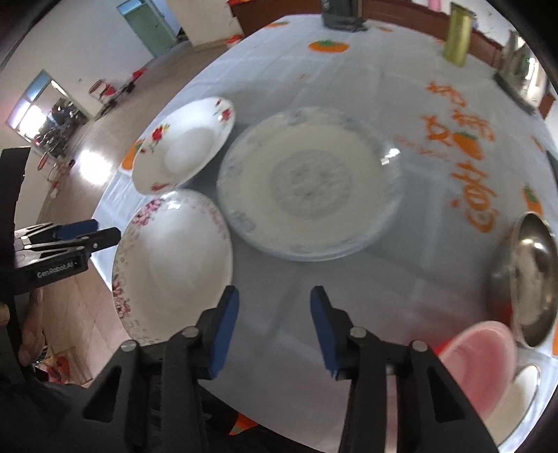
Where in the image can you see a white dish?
[519, 390]

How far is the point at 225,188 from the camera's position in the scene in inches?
7.77

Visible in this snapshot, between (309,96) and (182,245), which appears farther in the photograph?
(309,96)

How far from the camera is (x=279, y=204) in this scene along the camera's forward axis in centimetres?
20.5

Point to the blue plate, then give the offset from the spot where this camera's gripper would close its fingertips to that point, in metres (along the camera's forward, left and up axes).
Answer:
[310, 184], offset (0.074, -0.036, 0.090)

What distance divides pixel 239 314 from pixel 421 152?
26.2 centimetres

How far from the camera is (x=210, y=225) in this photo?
0.682ft

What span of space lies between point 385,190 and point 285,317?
0.144 m

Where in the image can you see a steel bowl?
(530,279)

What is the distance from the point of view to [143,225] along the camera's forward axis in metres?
0.233

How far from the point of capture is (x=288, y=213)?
7.85 inches

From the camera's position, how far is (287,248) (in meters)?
0.170

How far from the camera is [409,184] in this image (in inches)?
7.11

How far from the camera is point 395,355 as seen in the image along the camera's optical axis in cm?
6.4

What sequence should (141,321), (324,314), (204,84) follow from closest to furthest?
1. (324,314)
2. (141,321)
3. (204,84)

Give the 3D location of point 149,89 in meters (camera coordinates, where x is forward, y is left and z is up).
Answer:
(2.497, 2.096, 2.528)

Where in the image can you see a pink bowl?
[477,362]

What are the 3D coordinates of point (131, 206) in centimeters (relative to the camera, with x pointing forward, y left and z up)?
(27.9, 22.1, 5.0)

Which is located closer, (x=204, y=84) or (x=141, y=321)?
(x=141, y=321)

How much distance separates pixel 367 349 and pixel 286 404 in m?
0.139

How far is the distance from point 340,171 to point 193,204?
0.514 feet
